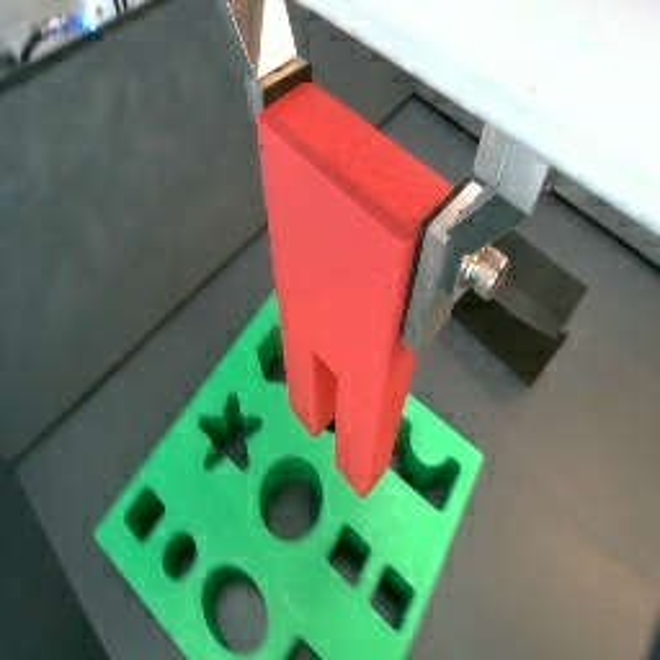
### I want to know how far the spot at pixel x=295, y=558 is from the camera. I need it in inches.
12.2 inches.

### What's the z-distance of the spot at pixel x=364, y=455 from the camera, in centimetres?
20.4 centimetres.

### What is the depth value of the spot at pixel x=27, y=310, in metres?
0.379 metres.

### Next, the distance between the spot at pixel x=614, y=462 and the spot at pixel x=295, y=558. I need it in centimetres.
32.7 centimetres.

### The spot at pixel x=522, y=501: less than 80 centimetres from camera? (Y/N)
Y.

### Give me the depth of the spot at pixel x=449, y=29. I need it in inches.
2.8 inches.

